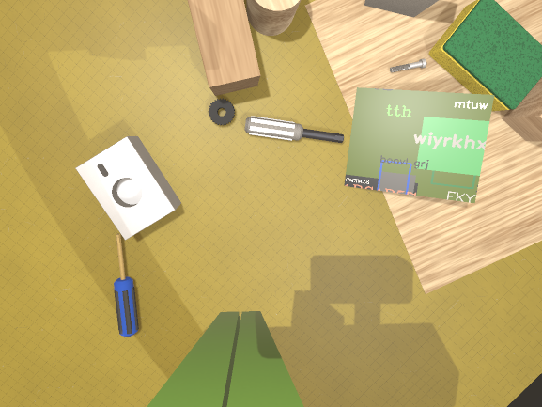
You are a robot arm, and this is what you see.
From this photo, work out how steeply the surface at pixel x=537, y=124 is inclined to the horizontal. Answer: 90 degrees
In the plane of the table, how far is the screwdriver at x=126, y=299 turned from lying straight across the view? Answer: 87 degrees
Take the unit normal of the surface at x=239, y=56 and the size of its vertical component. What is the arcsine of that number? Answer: 90 degrees
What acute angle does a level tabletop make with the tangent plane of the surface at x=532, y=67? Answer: 0 degrees
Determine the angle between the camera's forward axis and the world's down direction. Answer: 11 degrees
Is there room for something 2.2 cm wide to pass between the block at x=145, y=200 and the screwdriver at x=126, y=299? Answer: no
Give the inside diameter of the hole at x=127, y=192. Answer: 3.0 cm
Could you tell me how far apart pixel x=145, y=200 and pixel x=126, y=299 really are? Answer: 11.7 cm
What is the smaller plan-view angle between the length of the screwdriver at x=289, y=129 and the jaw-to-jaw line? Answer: 10 degrees
